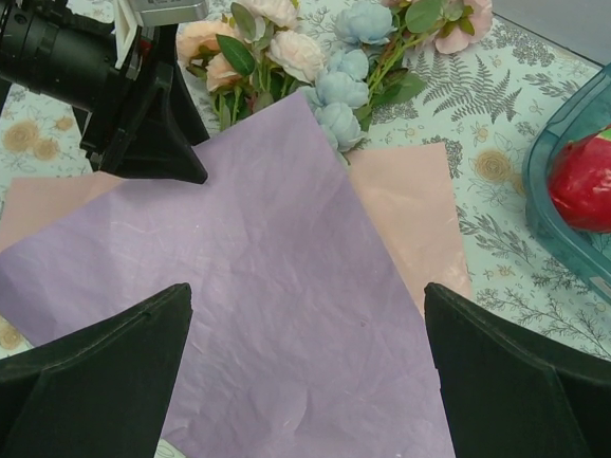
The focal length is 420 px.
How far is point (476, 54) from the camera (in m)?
0.50
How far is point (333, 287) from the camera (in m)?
0.36
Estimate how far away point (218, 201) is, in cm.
38.1
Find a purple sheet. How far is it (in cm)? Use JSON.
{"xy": [308, 383], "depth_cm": 35.4}
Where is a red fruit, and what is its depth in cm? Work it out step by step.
Pixel: (599, 173)
Endpoints: (598, 133), (598, 232)
Size in the image = 232 − 133 = 99 px
True size ≈ 8.8 cm
Distance from the camera = focal length × true size / size in the image = 420 × 8.8 / 99 = 37.3 cm
